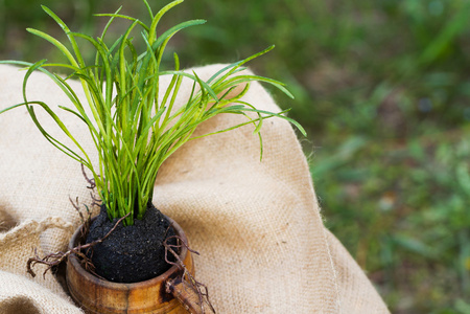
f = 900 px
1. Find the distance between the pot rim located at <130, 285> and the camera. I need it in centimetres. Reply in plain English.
From the lens, the pot rim located at <130, 285> is about 56.3 cm away.
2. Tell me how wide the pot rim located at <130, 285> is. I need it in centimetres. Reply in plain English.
The pot rim located at <130, 285> measures 7.1 cm across.
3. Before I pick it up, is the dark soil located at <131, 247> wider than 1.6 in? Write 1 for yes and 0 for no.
1
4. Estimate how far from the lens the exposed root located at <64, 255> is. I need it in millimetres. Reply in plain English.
The estimated depth of the exposed root located at <64, 255> from the camera is 577 mm.
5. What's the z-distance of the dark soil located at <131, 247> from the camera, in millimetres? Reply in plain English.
The estimated depth of the dark soil located at <131, 247> from the camera is 575 mm.
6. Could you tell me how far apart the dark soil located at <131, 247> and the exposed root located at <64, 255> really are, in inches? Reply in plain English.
From the dark soil located at <131, 247> to the exposed root located at <64, 255> it is 1.7 in.
